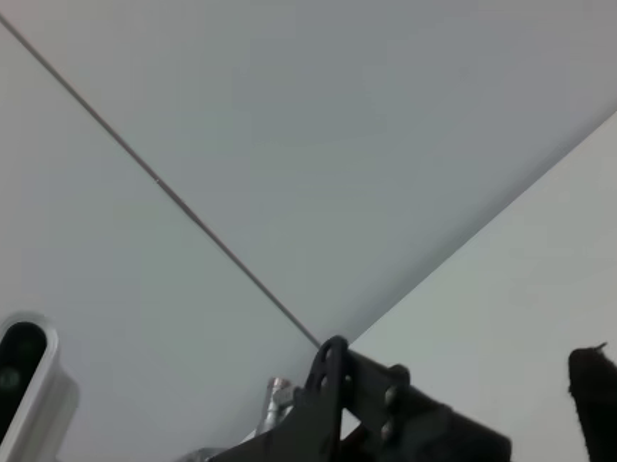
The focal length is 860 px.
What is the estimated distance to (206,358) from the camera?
70.9 centimetres

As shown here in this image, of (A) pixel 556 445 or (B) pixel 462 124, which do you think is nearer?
(A) pixel 556 445

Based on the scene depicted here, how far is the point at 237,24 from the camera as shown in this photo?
24.64 inches

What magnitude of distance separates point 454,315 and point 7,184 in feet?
1.131

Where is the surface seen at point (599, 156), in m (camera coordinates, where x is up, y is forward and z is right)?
(0.060, 0.696, 0.232)

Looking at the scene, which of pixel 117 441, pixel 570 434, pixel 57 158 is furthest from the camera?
pixel 117 441

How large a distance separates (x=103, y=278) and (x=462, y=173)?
0.986ft

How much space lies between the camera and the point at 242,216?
0.676m

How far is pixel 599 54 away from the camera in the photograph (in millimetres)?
708

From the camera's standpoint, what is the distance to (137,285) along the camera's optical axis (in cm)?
67.3

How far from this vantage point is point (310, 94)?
0.657 metres

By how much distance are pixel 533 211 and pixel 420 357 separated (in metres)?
0.154

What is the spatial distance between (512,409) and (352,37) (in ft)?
0.964

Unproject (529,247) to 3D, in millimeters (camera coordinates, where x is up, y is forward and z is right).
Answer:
(-13, 665, 169)

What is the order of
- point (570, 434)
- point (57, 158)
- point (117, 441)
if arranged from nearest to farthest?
point (570, 434) → point (57, 158) → point (117, 441)

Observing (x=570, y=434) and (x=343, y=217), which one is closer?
(x=570, y=434)

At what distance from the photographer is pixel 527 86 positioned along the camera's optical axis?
0.702 metres

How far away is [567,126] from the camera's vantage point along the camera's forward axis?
2.376 feet

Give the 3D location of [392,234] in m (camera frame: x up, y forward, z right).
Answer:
(-0.003, 0.716, 0.069)

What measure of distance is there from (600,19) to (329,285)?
12.04 inches

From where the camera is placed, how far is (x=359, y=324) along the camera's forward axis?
0.737 meters

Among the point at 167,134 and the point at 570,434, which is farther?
the point at 167,134

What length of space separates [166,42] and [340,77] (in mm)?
134
